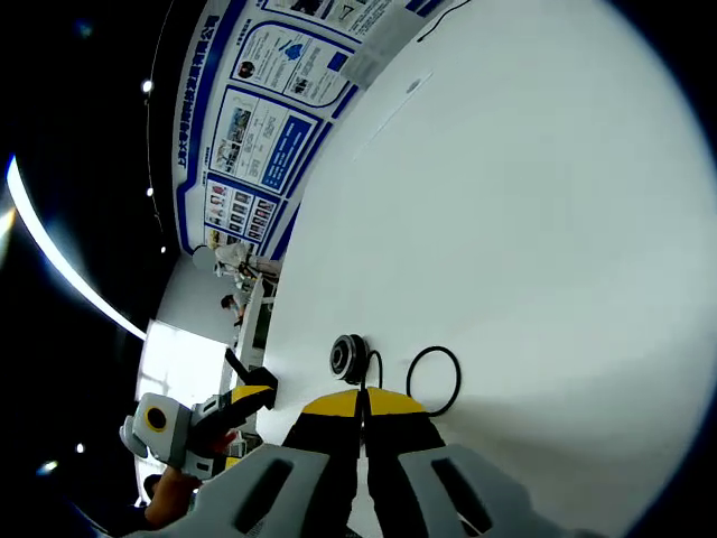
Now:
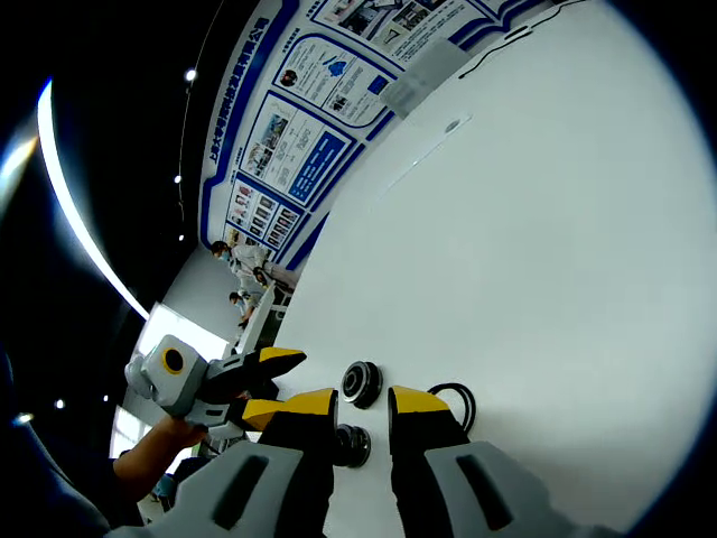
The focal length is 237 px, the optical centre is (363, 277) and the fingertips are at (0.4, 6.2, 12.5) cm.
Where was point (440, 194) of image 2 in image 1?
[406, 151]
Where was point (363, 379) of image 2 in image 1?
[349, 353]
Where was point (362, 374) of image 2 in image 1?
[347, 348]
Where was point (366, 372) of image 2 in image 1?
[352, 346]
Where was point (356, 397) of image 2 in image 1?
[345, 373]
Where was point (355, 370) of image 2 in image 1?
[340, 345]
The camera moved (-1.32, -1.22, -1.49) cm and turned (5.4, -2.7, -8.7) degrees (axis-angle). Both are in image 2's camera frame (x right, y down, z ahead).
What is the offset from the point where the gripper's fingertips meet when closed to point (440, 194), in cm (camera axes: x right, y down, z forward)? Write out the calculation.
In image 1: (406, 151)
Lens distortion: too large to triangulate
Depth ~ 27.8 cm
Right of the camera ~ 9.9 cm
Down from the camera ~ -10.6 cm
From the fingertips = (right, down, depth) - fingertips = (9.9, -10.6, 27.8) - (0.4, 6.2, 12.5) = (9.5, -16.8, 15.3) cm
Between the fingers? no
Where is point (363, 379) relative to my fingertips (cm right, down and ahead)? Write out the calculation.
In image 1: (349, 353)
Lens distortion: small
Corrected for the turn = (349, 353) rotated by (-5.4, 2.7, 8.7) degrees = (346, 376)
Shift in x = 346 - 363 = -17 px
Pixels from centre = 346 - 363 = -17 px
Depth = (focal length * move right - pixels from centre * move ahead) / shift = (237 * (-1.32) - (-17) * (-1.49)) / (-17) = (-312.84 - 25.33) / (-17) = -338.17 / (-17) = 19.9 cm
Right of the camera ~ 0.0 cm
Down from the camera ~ 9.1 cm
From the fingertips = (right, down, depth) - fingertips = (0.0, 9.1, 19.9) - (0.4, 6.2, 12.5) = (-0.4, 2.9, 7.4) cm
Between the fingers? no
